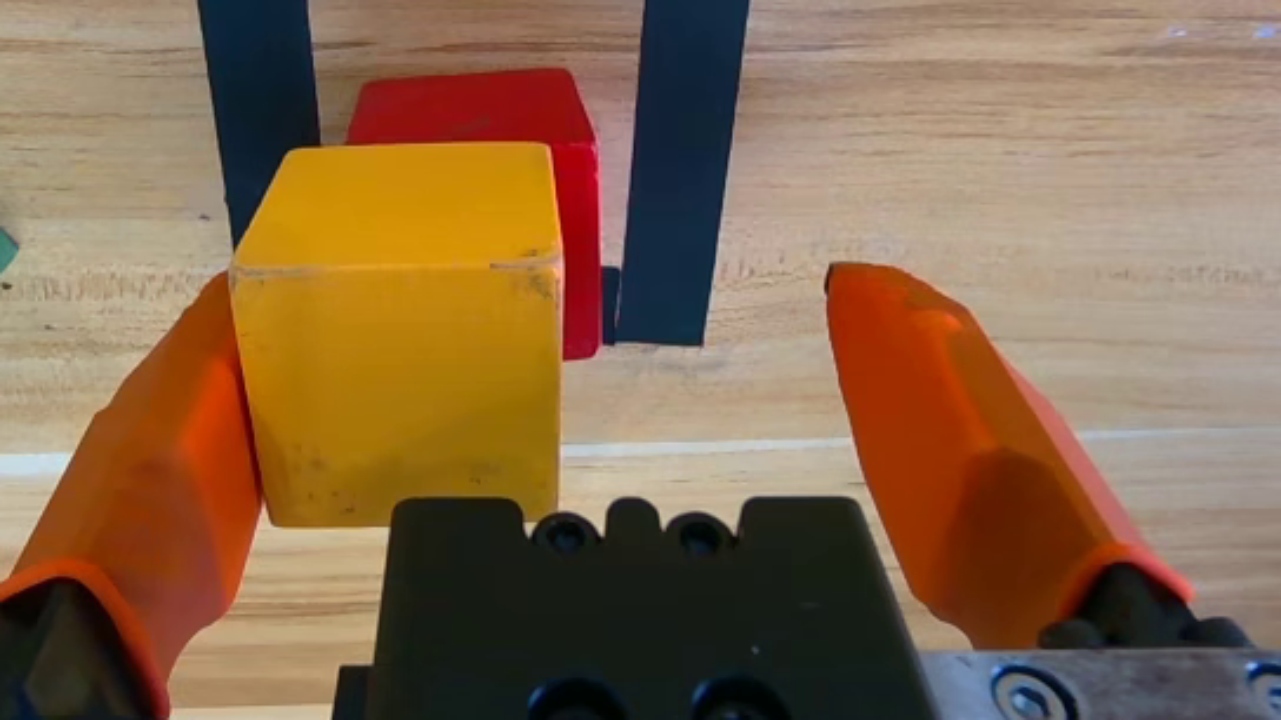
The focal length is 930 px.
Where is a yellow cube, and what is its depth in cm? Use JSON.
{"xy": [399, 267], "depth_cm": 10.5}
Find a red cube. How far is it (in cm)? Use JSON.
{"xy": [535, 107], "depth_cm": 16.0}
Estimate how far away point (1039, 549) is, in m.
0.094
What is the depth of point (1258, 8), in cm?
17.9
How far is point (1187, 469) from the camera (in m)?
0.235
